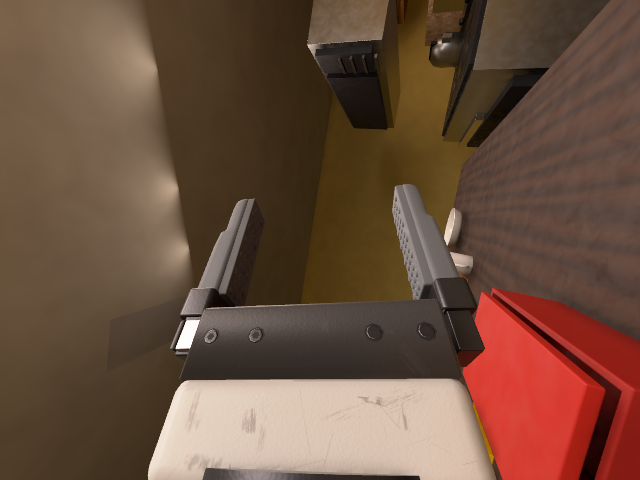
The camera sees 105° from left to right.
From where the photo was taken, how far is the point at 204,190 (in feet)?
8.286

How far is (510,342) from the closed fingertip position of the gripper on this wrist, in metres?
0.331

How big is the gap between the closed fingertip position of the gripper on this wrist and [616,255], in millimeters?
439

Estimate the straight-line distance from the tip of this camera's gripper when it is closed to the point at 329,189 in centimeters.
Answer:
539.9

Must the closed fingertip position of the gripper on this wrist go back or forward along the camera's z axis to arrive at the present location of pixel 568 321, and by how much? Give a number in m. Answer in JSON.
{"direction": "forward", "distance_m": 0.181}

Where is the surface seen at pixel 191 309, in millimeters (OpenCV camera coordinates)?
(-44, 24, 84)

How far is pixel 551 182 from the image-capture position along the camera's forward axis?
1.708ft

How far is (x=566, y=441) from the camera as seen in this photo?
7.64 inches

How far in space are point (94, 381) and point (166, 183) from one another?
5.315 ft

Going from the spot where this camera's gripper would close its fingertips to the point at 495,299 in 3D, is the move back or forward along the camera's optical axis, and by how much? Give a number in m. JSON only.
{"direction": "forward", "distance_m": 0.278}

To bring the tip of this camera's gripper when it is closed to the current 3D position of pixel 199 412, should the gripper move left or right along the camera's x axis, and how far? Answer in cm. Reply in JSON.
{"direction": "left", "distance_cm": 3.0}

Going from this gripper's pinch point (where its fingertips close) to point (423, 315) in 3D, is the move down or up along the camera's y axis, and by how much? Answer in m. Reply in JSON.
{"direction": "down", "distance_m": 0.038}

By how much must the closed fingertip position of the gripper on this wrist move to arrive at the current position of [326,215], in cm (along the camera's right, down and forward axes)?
(14.1, -52.1, 533.9)

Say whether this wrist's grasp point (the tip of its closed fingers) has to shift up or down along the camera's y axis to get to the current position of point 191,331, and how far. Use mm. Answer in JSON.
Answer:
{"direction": "down", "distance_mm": 48}

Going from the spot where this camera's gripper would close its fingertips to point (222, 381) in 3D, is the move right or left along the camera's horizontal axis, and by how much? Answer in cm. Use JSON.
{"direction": "left", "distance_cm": 2.7}

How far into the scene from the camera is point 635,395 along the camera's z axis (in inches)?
6.71

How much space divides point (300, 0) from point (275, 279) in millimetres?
4197

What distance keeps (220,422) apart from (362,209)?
526.9 centimetres

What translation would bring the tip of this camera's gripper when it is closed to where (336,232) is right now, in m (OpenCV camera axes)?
(0.357, -0.145, 5.283)

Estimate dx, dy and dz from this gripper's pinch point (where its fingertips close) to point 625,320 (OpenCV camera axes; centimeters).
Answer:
(36.4, 11.5, 16.9)
